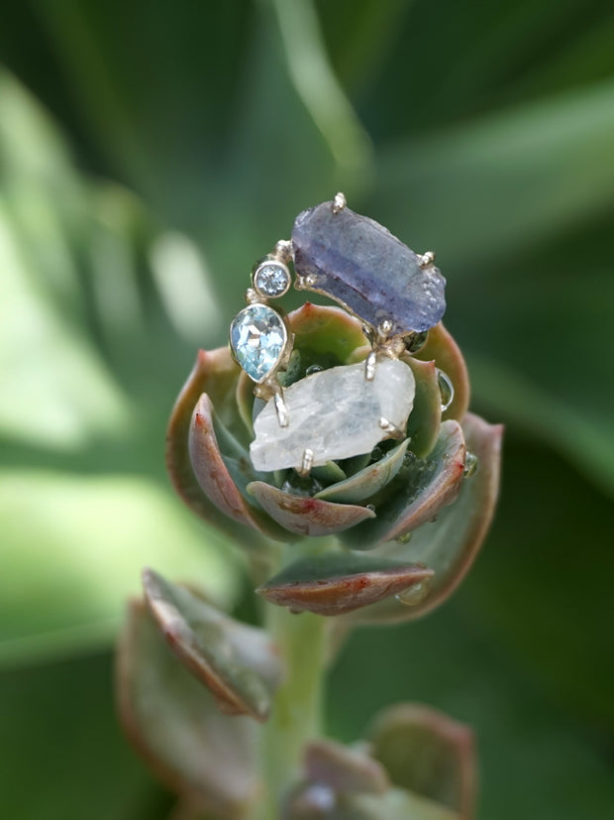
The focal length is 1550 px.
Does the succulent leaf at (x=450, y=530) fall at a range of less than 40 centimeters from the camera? yes
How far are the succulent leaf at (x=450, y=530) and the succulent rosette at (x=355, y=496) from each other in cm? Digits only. 2.2
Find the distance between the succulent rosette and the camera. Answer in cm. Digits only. 14.9
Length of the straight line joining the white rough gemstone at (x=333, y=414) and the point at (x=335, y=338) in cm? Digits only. 1.4
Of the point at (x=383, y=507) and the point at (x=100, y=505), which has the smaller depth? point at (x=383, y=507)
